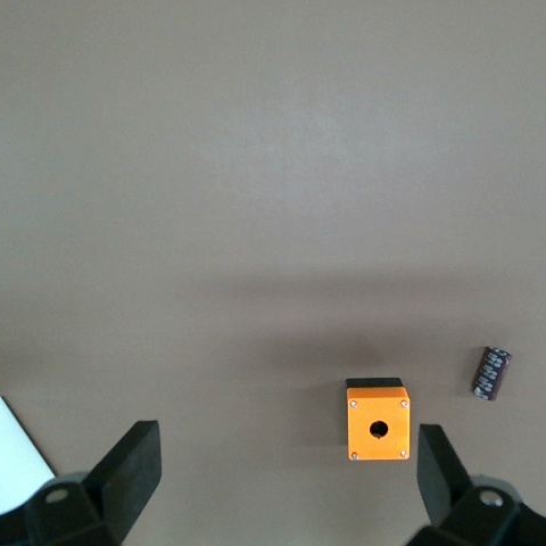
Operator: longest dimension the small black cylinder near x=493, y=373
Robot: ~67 mm
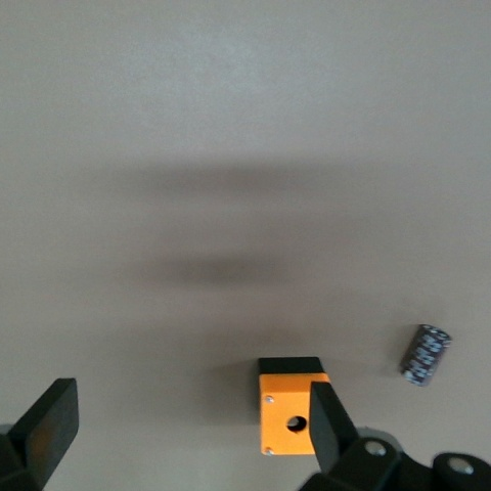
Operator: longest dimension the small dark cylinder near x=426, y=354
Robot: ~67 mm
